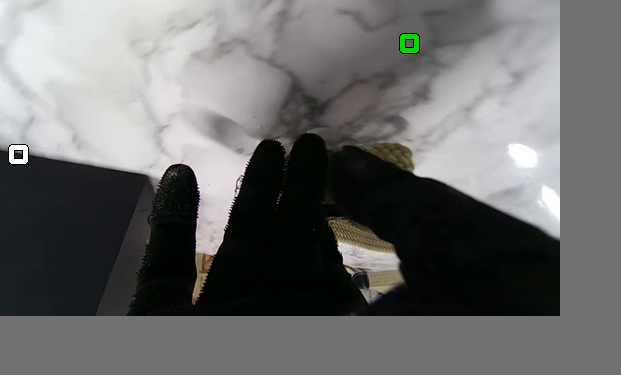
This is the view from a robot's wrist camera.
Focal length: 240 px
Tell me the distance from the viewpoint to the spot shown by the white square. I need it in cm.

approximately 18.4 cm

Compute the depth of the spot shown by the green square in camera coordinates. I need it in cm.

approximately 9.4 cm

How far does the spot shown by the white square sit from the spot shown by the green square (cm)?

approximately 27.7 cm

